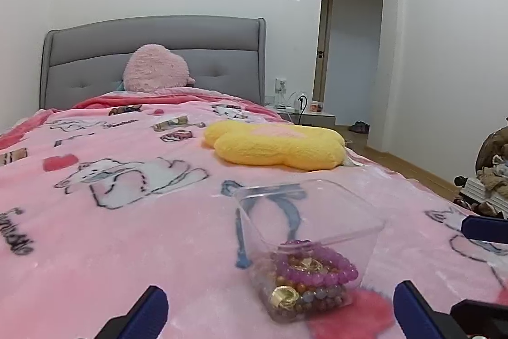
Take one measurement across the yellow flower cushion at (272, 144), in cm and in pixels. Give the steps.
True span ≈ 30.8 cm
Opposite edges: (204, 139), (345, 151)
Span in the image = √((345 - 204)² + (151 - 139)²) = 142 px
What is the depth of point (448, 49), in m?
1.717
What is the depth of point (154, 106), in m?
1.166
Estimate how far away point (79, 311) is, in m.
0.156
